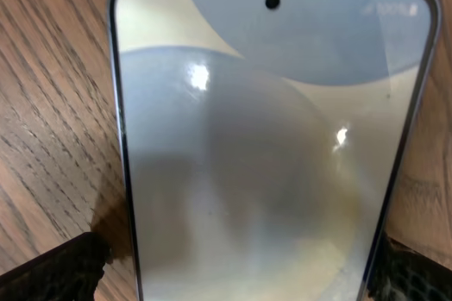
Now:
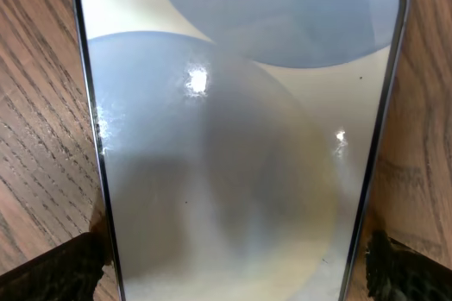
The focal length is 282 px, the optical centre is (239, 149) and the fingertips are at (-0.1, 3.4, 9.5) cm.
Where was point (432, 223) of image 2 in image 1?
[448, 236]
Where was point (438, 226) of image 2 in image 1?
out of view
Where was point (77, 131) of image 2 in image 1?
[101, 140]
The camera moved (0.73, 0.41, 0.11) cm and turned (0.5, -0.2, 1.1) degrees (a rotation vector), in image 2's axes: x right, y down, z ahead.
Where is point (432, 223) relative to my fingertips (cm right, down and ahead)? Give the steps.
Same point in image 1: (448, 236)
Lens distortion: small
Without the rotation = (448, 236) rotated by (-0.5, 0.2, -1.1) degrees = (452, 235)
Shift in x = 452 - 432 = 20 px
Pixels from centre = 452 - 239 = 213 px
Depth = (focal length × move right - pixels from centre × move ahead) / shift = (282 × 0.73 - 213 × 0.11) / 20 = (205.86 - 23.43) / 20 = 182.43 / 20 = 9.1 cm
Right of the camera = (x - centre x) × depth / focal length = (432 - 239) × 9.1 / 282 = 6.2 cm
Down from the camera = (y - centre y) × depth / focal length = (223 - 149) × 9.1 / 282 = 2.4 cm
Offset = (right, down, depth) - fingertips = (6.2, 2.4, 9.1) - (-0.1, 3.4, 9.5) = (6.3, -1.0, -0.4) cm
Between the fingers? no
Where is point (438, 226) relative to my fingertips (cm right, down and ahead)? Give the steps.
Same point in image 1: out of view, so can't triangulate
Estimated depth ≈ 9.3 cm
Right of the camera ≈ 6.7 cm
Down from the camera ≈ 2.6 cm
Offset = (right, down, depth) - fingertips = (6.7, 2.6, 9.3) - (-0.1, 3.4, 9.5) = (6.8, -0.8, -0.2) cm
Between the fingers? no
